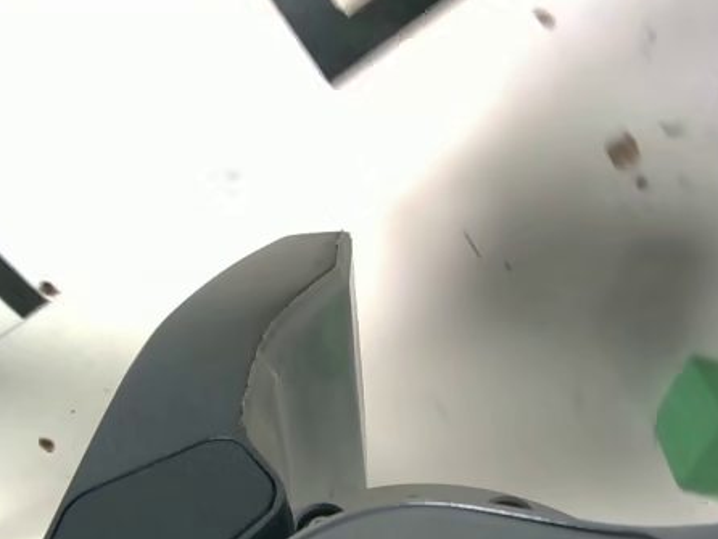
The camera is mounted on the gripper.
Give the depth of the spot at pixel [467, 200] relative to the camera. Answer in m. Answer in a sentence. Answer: The spot at pixel [467, 200] appears at a camera distance of 0.245m.
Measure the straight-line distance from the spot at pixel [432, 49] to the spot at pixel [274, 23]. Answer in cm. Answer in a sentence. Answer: The vector from the spot at pixel [432, 49] to the spot at pixel [274, 23] has a length of 5.6cm.
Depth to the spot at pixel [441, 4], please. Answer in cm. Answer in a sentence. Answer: From the lens, the spot at pixel [441, 4] is about 21.4cm away.
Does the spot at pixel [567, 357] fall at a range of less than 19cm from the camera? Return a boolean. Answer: False
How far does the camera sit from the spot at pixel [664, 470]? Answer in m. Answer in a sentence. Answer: The spot at pixel [664, 470] sits 0.296m from the camera.
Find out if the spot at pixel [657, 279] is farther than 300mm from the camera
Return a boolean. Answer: False
